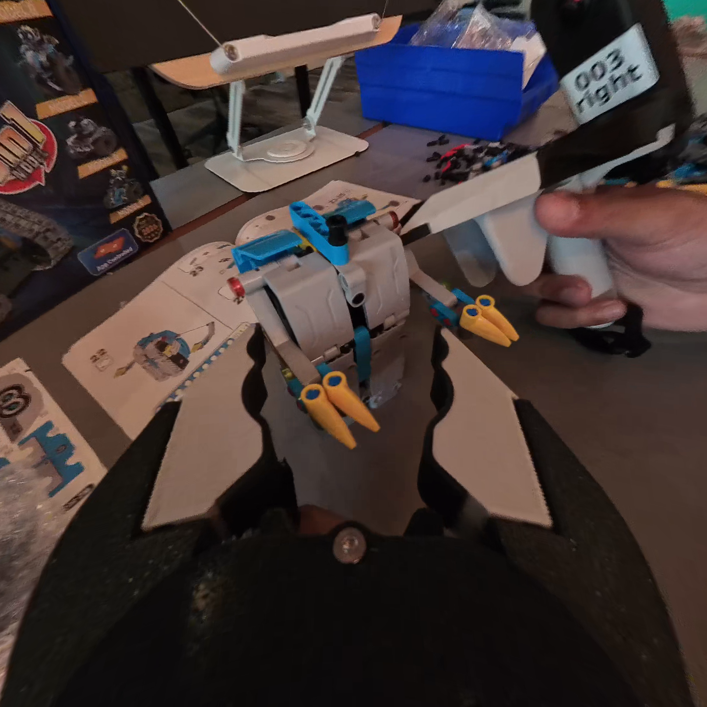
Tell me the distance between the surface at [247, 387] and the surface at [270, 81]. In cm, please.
474.5 cm.
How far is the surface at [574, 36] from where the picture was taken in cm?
16.2 cm.
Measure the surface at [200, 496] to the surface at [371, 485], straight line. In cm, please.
12.4 cm.
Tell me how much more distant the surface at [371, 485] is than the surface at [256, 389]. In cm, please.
7.3 cm.
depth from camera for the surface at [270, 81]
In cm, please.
347.4 cm.
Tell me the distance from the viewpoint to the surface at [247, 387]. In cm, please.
9.4 cm.
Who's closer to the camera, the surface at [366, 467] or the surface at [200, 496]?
The surface at [200, 496].
